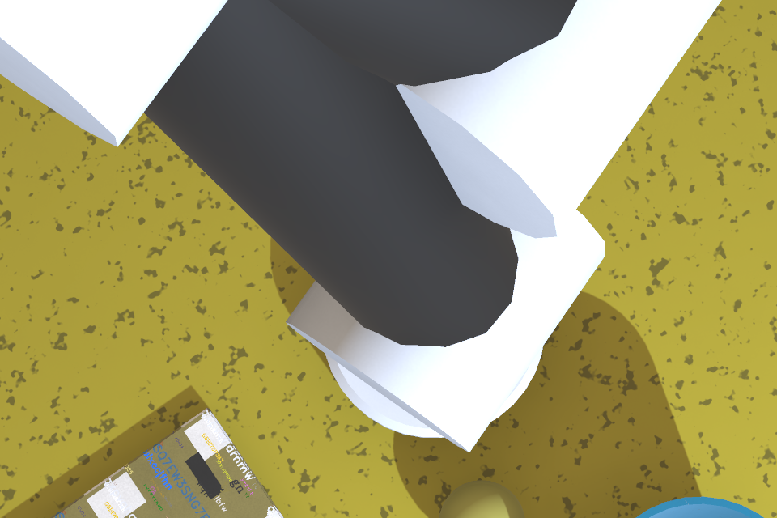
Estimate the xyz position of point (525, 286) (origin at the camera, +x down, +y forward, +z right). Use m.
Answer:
(0.009, 0.425, 0.045)

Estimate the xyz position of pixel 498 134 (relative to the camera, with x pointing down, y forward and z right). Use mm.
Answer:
(-26, 275, 24)

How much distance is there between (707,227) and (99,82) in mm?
494

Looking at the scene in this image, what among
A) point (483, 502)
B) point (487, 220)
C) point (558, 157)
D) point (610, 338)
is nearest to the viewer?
point (558, 157)

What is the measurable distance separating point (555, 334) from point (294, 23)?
1.361ft

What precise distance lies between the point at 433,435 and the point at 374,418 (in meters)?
0.028

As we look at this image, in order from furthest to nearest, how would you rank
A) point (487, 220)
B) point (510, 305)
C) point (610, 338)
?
point (610, 338) > point (510, 305) > point (487, 220)

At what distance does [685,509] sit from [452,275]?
0.238m

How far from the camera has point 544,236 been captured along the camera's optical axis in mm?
317

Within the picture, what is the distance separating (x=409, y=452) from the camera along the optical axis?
619mm

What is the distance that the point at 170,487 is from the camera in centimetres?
60.7

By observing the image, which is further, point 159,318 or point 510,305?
point 159,318

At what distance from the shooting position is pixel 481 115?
273mm

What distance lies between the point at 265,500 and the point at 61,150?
20.0 centimetres

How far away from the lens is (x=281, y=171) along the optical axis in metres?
0.276

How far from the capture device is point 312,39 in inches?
9.42

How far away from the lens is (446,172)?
323 millimetres

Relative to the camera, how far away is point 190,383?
24.57 inches

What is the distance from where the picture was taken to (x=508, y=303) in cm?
42.2

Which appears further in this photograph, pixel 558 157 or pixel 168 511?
pixel 168 511

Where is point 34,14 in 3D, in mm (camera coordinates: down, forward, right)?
(-32, 169, -46)

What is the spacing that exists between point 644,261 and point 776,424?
0.100m

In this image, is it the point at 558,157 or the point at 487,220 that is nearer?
the point at 558,157
